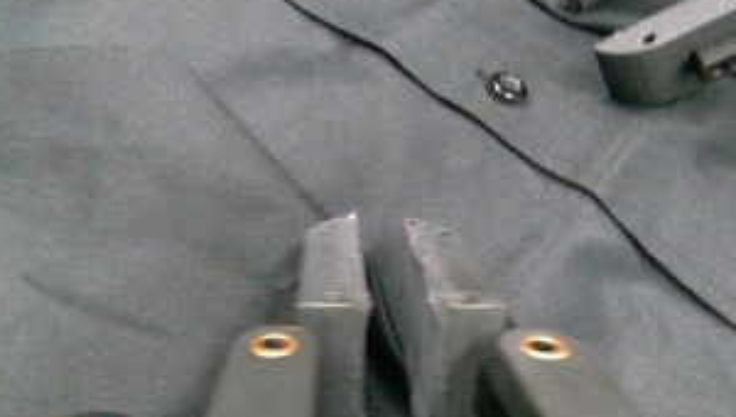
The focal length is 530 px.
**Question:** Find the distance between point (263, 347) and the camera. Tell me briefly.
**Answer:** Depth: 6.7cm.

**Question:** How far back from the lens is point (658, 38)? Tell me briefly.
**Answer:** Roughly 13.1cm.

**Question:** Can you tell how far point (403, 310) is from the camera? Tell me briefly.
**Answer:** 8.8cm or so.

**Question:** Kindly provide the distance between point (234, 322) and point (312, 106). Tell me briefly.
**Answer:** It comes to 5.9cm.

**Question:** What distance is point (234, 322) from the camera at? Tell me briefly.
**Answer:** 10.6cm.

